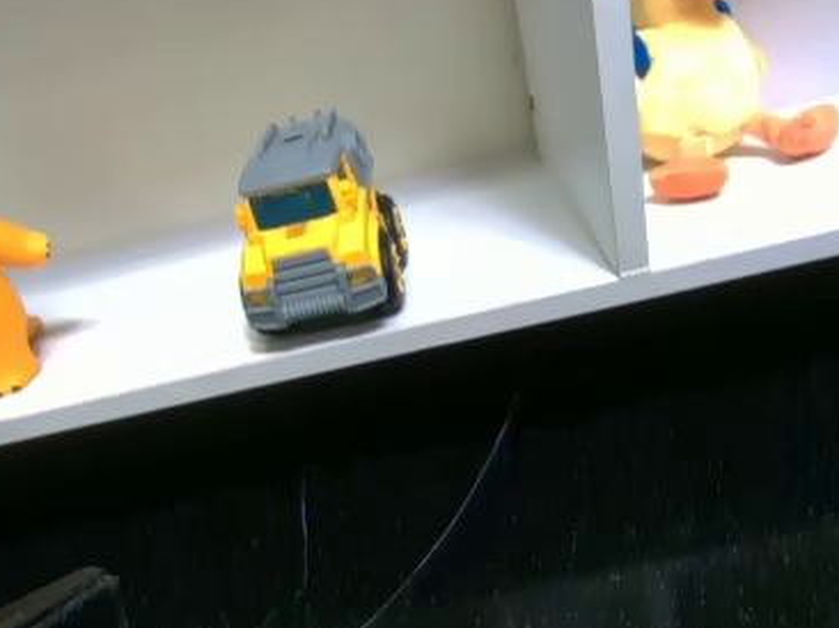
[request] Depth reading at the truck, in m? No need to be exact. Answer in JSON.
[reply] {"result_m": 0.29}
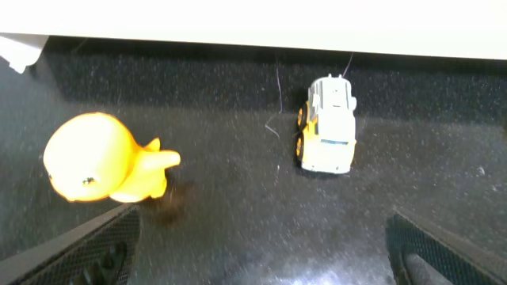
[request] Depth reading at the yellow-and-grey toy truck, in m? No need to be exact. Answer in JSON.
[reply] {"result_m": 0.27}
